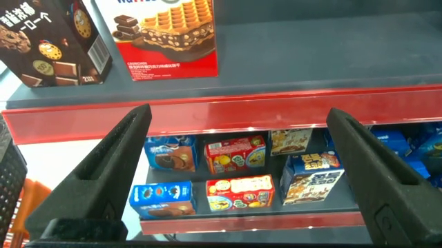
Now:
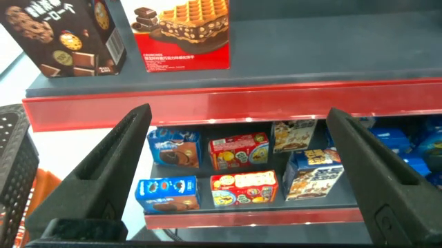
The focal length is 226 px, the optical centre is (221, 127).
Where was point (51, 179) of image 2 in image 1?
[40, 189]
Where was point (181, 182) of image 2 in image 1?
[176, 187]
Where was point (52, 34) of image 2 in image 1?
[30, 44]
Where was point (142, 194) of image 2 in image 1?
[136, 200]
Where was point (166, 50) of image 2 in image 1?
[150, 58]
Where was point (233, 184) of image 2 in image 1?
[229, 189]
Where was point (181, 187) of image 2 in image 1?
[176, 192]
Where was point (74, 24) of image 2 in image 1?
[51, 33]
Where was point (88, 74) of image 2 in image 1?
[71, 84]
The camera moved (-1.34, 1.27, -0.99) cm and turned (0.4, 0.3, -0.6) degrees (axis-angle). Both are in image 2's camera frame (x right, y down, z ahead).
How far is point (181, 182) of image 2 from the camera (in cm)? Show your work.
In image 1: (176, 187)
Lens distortion: small
Without the rotation = (176, 187) rotated by (-0.4, -0.3, 0.6) degrees = (174, 188)
Shift in x = 174 − 181 = -7 px, too small to triangulate
Estimated depth ≈ 49.3 cm
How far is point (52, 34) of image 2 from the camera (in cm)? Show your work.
In image 1: (30, 44)
Lens distortion: small
Without the rotation = (30, 44) rotated by (-0.4, -0.3, 0.6) degrees = (29, 43)
Shift in x = 29 − 52 = -23 px
Pixels from centre = 29 − 221 = -192 px
Depth = (focal length × move right − pixels from centre × move ahead) / shift = (226 × (-1.34) − (-192) × (-0.99)) / (-23) = (-302.84 − 190.08) / (-23) = -492.92 / (-23) = 21.4 cm
